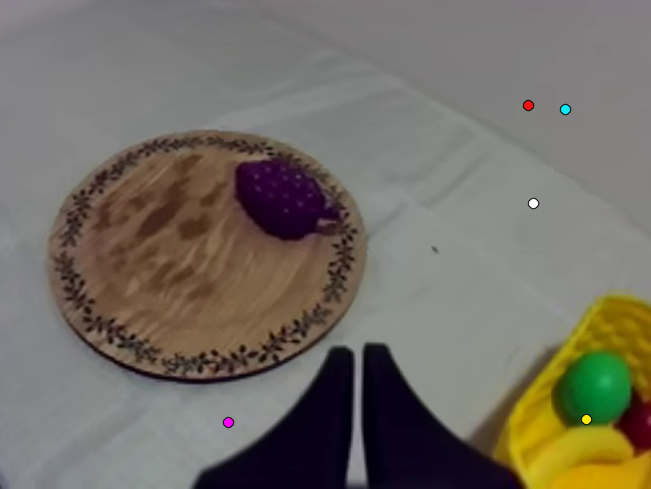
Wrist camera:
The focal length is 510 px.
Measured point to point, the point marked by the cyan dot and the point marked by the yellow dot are 397 millimeters apart.
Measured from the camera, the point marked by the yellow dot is 360 millimeters away.
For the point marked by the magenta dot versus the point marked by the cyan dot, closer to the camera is the point marked by the magenta dot.
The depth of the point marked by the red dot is 610 millimeters.
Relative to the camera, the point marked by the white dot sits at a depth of 568 millimeters.
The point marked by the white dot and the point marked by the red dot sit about 141 millimeters from each other.
